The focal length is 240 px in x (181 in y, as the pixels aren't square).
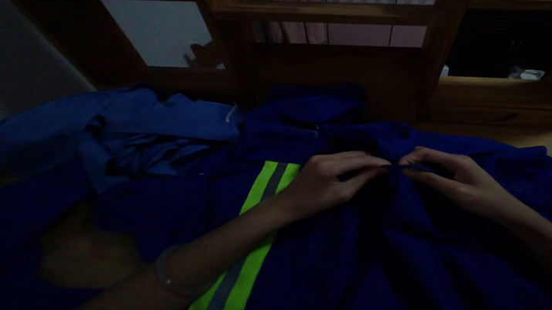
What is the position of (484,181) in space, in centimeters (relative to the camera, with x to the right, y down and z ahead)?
(20.0, 4.1, 20.2)

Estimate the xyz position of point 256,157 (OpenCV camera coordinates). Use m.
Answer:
(-0.026, 0.004, 0.384)

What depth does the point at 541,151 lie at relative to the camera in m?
0.253

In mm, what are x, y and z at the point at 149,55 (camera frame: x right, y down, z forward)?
(-517, -560, 1116)

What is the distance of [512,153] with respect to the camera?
25.4 cm

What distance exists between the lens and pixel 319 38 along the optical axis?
4.252 ft

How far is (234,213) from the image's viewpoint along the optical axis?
339mm

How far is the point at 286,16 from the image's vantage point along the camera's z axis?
356mm

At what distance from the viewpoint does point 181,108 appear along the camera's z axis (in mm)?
449

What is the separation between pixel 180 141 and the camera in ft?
1.393

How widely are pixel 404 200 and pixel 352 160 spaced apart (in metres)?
0.074

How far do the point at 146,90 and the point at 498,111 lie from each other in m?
0.655

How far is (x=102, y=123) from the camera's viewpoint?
429mm

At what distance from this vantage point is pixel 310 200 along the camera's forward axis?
262 millimetres

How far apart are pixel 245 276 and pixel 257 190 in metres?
0.111

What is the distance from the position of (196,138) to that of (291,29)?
3.658 ft
